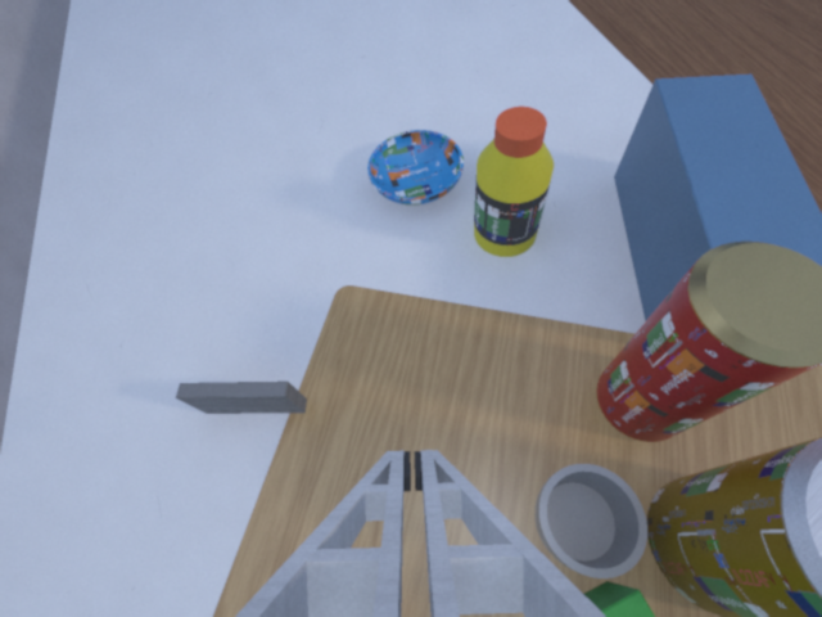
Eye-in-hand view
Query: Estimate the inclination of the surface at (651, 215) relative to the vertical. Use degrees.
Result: 0
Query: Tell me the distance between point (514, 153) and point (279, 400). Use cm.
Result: 20.6
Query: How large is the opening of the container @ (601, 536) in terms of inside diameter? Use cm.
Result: 4.4
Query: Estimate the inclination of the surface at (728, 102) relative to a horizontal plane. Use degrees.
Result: 0
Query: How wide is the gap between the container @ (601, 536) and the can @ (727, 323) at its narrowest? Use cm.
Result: 3.2
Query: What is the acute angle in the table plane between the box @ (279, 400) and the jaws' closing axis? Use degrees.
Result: 2
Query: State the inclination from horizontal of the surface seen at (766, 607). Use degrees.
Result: 90
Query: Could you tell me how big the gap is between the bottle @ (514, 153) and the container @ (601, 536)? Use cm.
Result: 15.8
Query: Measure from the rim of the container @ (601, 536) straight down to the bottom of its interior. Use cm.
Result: 2.9
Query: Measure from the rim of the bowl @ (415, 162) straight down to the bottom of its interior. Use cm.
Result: 1.9
